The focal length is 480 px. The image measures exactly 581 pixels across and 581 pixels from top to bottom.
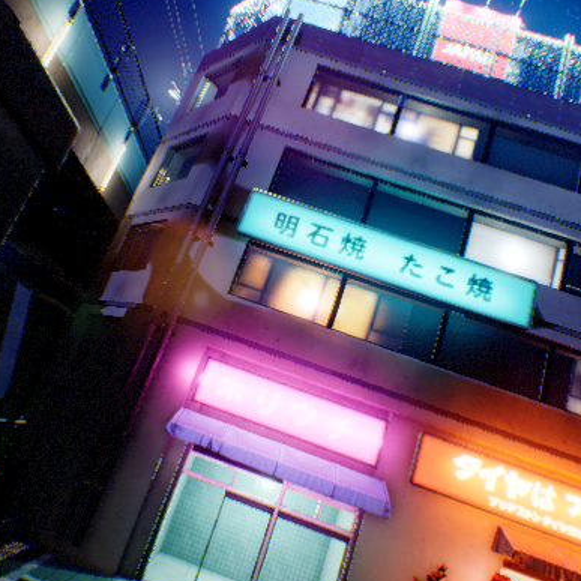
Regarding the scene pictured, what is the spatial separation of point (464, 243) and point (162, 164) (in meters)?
9.60

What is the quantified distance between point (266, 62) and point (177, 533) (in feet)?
45.1

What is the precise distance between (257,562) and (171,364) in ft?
16.1

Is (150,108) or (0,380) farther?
(0,380)

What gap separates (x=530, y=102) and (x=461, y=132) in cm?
210

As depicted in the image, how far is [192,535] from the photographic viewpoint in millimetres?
13480

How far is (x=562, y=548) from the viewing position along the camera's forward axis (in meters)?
11.1

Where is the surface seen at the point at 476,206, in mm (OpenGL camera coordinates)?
(5042, 2304, -13388)

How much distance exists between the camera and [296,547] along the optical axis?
13599 mm

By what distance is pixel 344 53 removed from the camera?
14.7 m

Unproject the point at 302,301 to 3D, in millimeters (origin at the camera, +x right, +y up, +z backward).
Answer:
(281, -276, -12896)

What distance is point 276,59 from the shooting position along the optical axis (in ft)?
47.3

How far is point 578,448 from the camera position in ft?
38.3

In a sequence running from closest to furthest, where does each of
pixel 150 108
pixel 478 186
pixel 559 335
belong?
pixel 559 335 < pixel 478 186 < pixel 150 108

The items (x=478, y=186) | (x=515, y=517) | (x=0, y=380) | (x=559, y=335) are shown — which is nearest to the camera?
(x=515, y=517)

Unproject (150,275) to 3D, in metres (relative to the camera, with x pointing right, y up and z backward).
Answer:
(-3.69, 0.40, -12.42)

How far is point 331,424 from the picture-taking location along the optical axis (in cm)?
1148

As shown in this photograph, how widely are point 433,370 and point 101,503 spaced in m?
8.32

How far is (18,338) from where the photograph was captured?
38346 millimetres

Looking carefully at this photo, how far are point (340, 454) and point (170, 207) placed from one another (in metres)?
7.99

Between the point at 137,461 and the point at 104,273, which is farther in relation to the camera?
the point at 104,273

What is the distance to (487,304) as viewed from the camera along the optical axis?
12.5 meters

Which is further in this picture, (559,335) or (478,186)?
(478,186)
